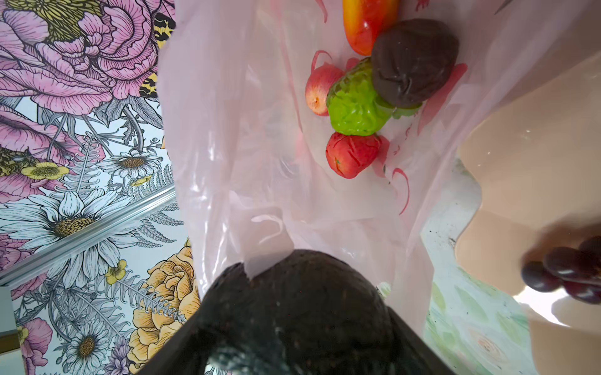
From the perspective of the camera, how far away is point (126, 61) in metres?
0.37

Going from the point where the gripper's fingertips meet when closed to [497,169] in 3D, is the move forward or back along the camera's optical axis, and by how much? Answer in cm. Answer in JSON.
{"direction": "forward", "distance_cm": 3.5}

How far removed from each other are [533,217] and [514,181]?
0.099 ft

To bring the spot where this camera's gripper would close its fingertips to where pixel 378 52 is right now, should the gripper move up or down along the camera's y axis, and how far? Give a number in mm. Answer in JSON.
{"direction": "up", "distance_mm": 163}

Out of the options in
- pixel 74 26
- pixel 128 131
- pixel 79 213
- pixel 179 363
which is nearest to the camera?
pixel 179 363

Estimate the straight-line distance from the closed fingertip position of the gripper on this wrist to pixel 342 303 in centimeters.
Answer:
3.7

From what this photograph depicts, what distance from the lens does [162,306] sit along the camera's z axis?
0.62 meters

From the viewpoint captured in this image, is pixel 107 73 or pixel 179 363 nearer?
pixel 179 363

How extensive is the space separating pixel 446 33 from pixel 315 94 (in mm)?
168

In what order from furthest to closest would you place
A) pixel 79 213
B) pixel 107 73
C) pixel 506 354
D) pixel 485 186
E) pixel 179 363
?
pixel 79 213 > pixel 107 73 > pixel 506 354 > pixel 485 186 > pixel 179 363

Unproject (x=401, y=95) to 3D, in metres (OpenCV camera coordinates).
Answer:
(0.088, -0.080, 0.173)

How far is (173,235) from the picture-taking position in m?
0.68

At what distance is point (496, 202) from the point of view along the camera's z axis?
14.2 centimetres

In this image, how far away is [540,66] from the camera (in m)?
0.09

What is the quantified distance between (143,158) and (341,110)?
1.825 feet

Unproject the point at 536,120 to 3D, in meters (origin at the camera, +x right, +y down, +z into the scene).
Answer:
(0.121, -0.037, 0.105)

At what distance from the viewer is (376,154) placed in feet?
0.98

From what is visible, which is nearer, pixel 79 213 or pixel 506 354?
pixel 506 354

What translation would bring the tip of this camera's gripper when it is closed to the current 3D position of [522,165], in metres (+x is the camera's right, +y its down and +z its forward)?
(0.135, -0.069, 0.030)

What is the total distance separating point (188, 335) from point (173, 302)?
68.3cm

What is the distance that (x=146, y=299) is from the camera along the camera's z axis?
62.6 centimetres

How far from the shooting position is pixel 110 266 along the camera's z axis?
0.65 metres

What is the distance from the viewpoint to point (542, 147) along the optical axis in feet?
0.38

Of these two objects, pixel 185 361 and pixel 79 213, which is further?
pixel 79 213

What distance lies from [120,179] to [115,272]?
28.2cm

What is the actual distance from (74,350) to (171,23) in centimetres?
81.7

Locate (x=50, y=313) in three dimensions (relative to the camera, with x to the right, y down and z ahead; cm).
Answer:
(-71.1, 31.0, 61.0)
